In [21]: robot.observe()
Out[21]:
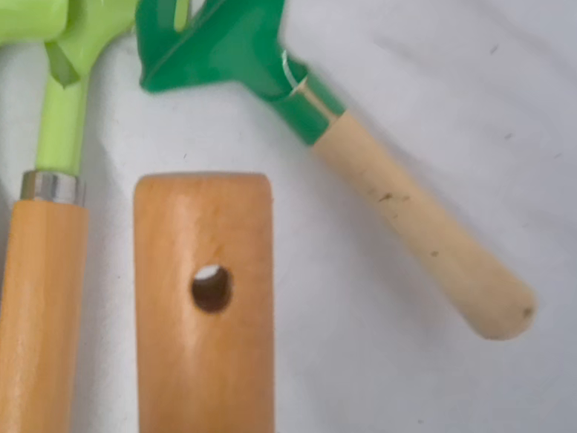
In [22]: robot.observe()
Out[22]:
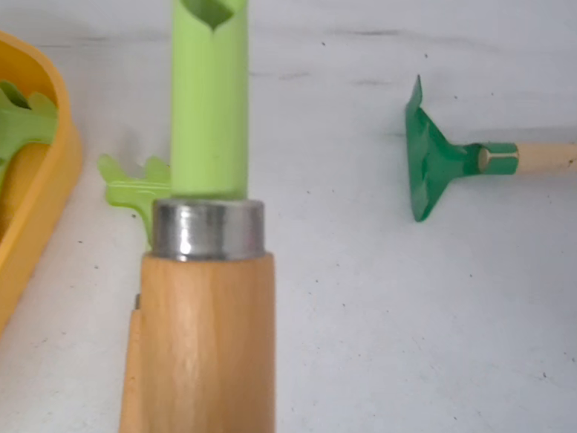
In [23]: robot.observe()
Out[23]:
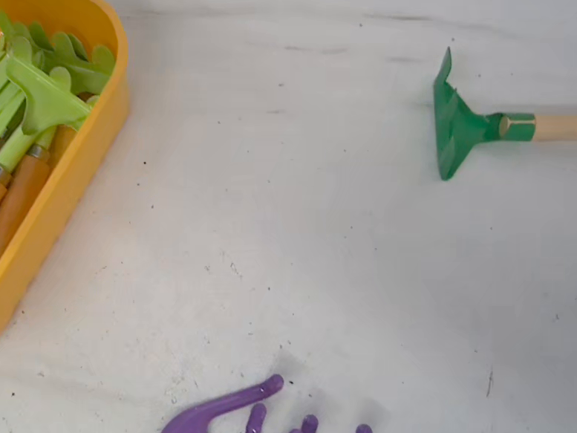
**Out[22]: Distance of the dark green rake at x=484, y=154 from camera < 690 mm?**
Yes.

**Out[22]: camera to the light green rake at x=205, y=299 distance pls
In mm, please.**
75

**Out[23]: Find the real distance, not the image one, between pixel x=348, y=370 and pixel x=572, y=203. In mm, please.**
188

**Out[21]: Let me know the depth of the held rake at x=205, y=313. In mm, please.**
71

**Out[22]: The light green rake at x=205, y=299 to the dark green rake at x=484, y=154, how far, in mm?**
270

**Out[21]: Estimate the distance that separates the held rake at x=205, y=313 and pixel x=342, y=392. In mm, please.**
117

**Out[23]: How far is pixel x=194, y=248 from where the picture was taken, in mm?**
333

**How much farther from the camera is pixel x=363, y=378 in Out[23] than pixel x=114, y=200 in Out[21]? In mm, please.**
166

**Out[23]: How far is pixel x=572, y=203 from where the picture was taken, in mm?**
370

